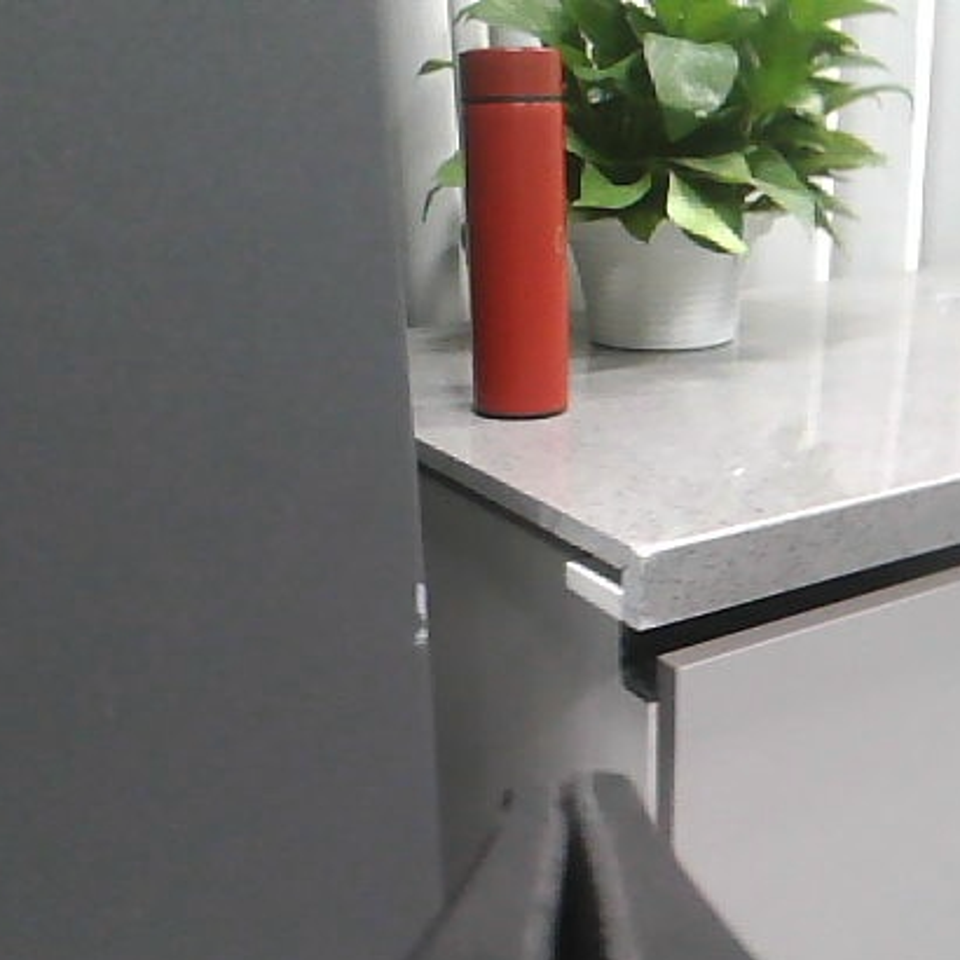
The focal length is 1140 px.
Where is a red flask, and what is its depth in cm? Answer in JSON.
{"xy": [516, 230], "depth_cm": 81.5}
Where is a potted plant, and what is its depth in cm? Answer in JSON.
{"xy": [668, 141], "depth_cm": 93.8}
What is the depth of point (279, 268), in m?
0.414
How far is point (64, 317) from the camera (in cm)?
38.2
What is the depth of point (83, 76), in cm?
37.0
